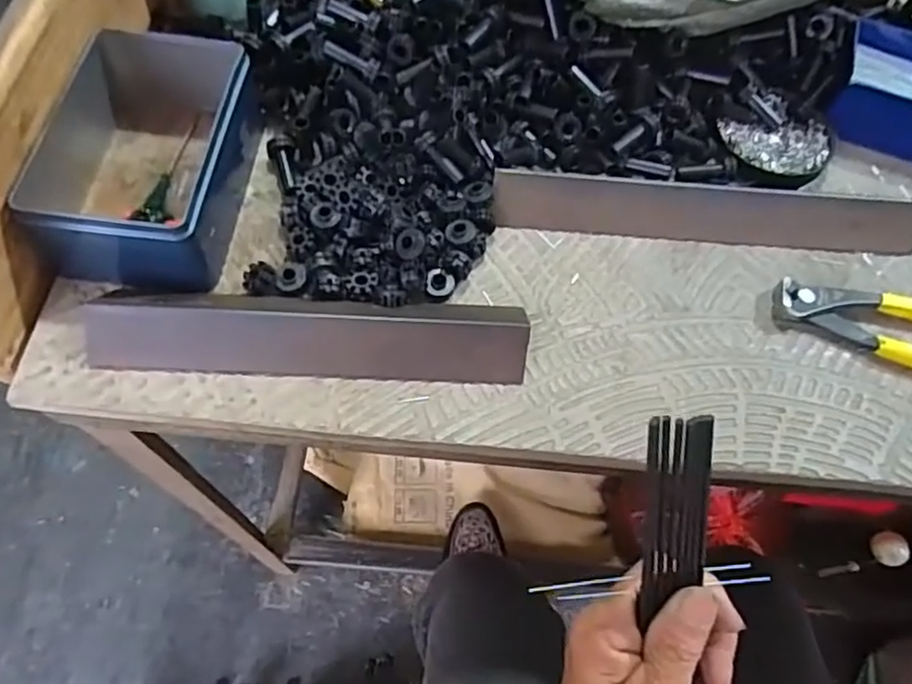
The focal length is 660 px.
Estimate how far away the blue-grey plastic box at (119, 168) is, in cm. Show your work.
Opposite edges: (135, 33), (135, 286)
True size ≈ 15.2 cm
Apparent size = 286 - 33 = 253 px
Distance = focal length * true size / apparent size = 660 * 15.2 / 253 = 39.7 cm
